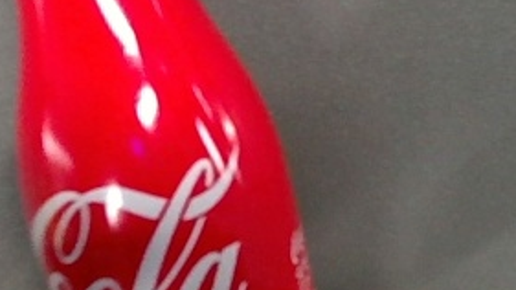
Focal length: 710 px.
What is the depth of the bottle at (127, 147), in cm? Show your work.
Physical size ≈ 4.8 cm
Edge pixels: (21, 173), (267, 114)
Apparent size = √((267 - 21)² + (173 - 114)²) = 253 px
Distance = focal length × physical size / apparent size = 710 × 4.8 / 253 = 13.5 cm
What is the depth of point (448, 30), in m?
0.160
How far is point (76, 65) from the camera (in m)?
0.124
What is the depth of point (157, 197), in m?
0.124
